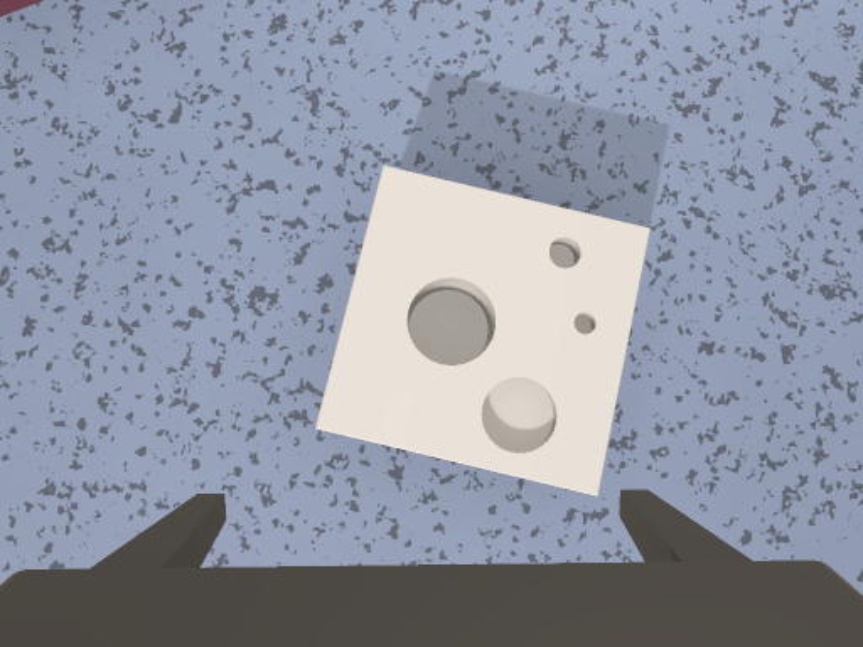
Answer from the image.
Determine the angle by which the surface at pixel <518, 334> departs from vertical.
90°.

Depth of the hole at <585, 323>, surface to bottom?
0.7 centimeters.

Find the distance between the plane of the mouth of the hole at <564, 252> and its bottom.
1.0 centimeters.

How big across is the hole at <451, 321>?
3.4 centimeters.

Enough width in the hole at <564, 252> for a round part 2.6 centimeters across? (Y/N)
N.

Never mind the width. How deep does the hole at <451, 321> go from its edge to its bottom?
2.7 centimeters.

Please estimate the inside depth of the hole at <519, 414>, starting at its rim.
0.6 centimeters.

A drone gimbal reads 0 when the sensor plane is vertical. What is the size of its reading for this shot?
83°.

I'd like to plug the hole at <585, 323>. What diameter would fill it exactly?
0.8 centimeters.

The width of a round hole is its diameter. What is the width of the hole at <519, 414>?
2.8 centimeters.

